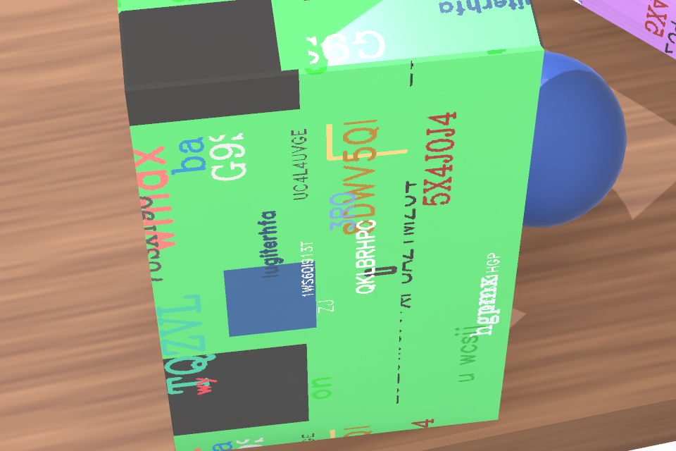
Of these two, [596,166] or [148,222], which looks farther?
[596,166]

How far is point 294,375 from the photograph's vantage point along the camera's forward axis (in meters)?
0.523

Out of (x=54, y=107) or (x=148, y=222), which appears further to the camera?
(x=54, y=107)

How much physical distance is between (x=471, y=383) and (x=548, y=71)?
95 mm

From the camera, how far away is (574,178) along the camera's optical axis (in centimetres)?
56.2

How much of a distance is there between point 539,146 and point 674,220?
65 millimetres

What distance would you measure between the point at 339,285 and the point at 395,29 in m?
0.085

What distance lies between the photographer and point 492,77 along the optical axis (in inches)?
17.04

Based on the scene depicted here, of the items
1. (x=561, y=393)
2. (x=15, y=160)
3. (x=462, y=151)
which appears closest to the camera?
(x=462, y=151)

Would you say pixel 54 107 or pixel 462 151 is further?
pixel 54 107

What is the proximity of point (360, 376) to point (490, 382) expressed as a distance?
0.038 m

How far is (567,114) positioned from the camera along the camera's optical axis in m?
0.559

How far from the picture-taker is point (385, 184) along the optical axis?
46.0 centimetres

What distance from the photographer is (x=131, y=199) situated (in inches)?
23.79

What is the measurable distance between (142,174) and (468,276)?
9.6 cm

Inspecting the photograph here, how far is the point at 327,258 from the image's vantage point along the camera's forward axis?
1.579 feet

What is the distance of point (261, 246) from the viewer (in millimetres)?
474

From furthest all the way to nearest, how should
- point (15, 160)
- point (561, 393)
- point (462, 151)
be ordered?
point (15, 160), point (561, 393), point (462, 151)

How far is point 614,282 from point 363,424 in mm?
93

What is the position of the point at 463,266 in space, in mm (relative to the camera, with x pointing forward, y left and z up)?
(491, -32, -10)

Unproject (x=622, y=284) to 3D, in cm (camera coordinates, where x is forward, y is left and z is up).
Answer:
(58.5, -8.5, -1.8)

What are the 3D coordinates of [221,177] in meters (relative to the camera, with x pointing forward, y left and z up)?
(0.449, 0.027, 0.011)

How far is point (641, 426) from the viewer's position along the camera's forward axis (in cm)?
57.3
